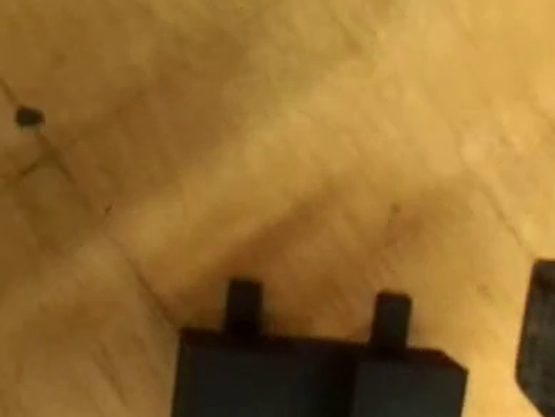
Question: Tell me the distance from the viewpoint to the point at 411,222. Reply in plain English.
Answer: The depth is 10.2 inches.

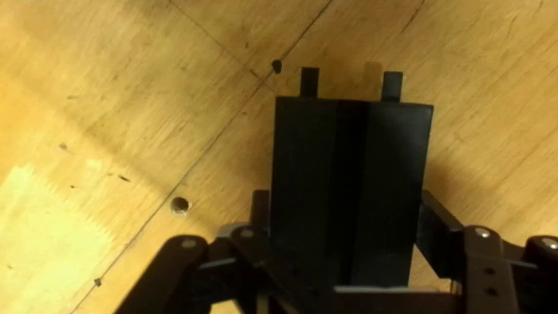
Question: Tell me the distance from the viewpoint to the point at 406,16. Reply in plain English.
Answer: The depth is 6.7 inches.

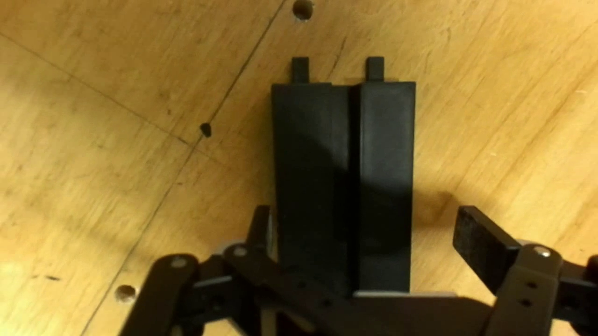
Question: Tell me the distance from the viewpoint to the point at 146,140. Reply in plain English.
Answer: The depth is 6.2 inches.

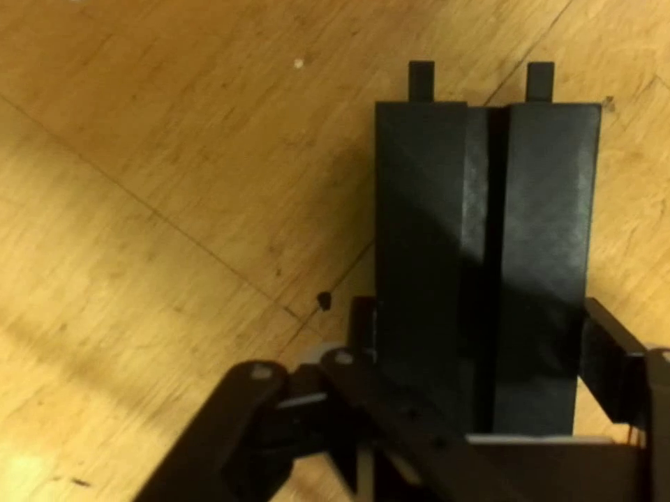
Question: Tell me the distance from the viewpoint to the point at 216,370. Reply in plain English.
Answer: The depth is 6.9 inches.

